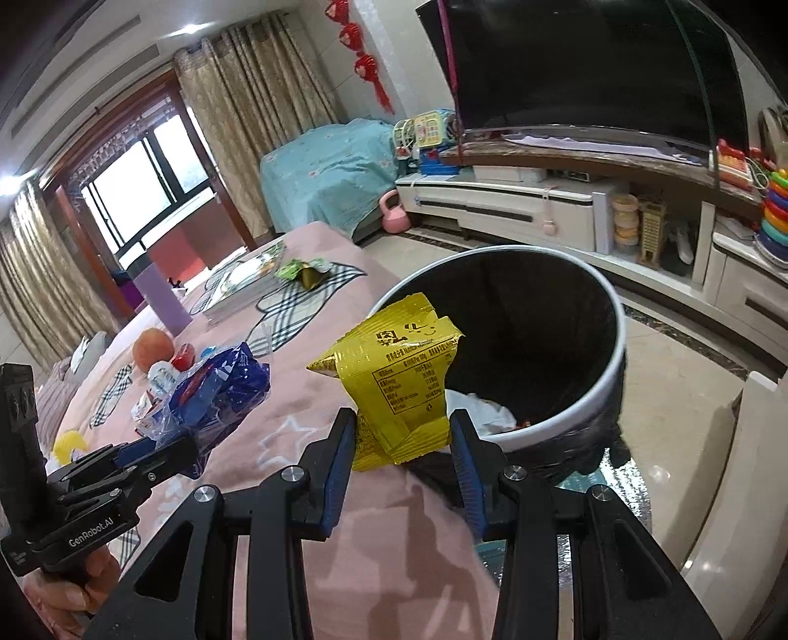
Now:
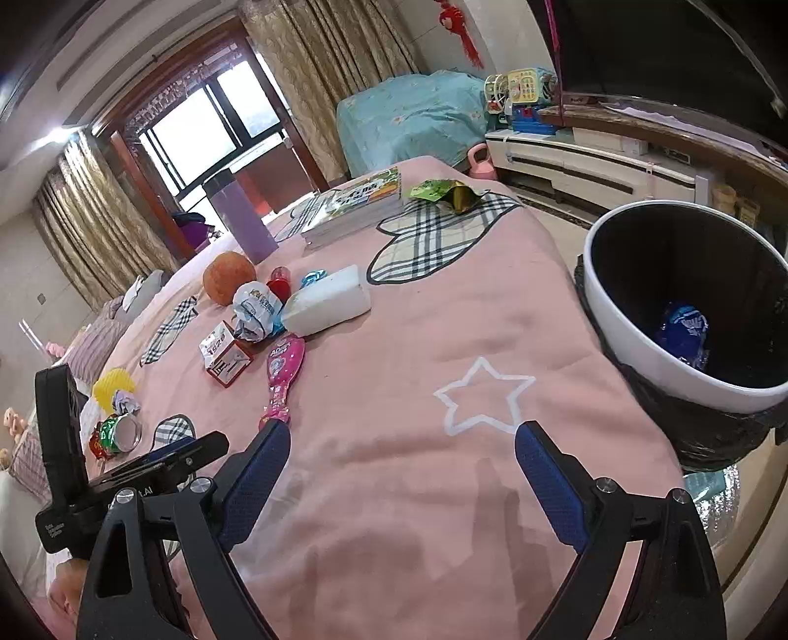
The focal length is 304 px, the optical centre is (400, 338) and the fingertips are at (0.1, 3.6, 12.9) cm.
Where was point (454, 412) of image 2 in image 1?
[264, 454]
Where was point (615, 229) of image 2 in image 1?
[421, 287]
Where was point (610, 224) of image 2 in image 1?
[414, 283]
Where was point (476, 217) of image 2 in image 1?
[321, 292]
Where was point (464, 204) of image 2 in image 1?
[311, 282]
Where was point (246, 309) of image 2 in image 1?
[157, 383]
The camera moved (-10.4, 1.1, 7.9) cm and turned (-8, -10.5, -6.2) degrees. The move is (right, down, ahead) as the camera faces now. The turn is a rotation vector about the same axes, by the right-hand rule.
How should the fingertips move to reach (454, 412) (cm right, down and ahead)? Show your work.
Match in image 1: (264, 454)
Lens distortion: too large to triangulate
Estimated depth ≈ 16.5 cm
Right of the camera ≈ 3.0 cm
Down from the camera ≈ 4.2 cm
From the fingertips = (right, down, depth) − fingertips = (3.0, 4.2, 16.5) − (0.1, 3.6, 12.9) = (2.9, 0.6, 3.6) cm
Is that point where the fingertips would close? no
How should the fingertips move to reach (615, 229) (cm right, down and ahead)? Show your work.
Match in image 1: (421, 287)
Lens distortion: too large to triangulate
Estimated depth ≈ 19.1 cm
Right of the camera ≈ 17.6 cm
Down from the camera ≈ -8.9 cm
From the fingertips = (right, down, depth) − fingertips = (17.6, -8.9, 19.1) − (0.1, 3.6, 12.9) = (17.5, -12.5, 6.2) cm
Is that point where the fingertips would close? no
